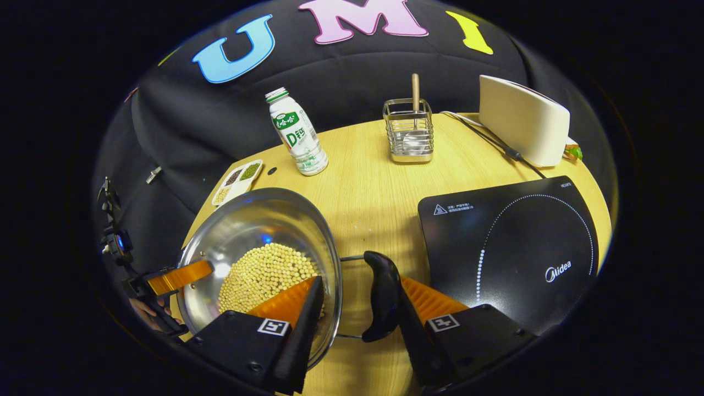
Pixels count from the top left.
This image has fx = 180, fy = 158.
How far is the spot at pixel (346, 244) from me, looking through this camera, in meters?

Its depth is about 0.216 m.

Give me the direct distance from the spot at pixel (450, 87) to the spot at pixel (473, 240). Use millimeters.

Somewhere around 632 mm.

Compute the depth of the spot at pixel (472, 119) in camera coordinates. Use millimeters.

347 mm, roughly.

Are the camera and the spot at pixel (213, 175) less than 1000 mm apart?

Yes.

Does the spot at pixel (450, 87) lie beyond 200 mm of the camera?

Yes.

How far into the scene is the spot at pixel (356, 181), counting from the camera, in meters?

The spot at pixel (356, 181) sits about 0.293 m away.

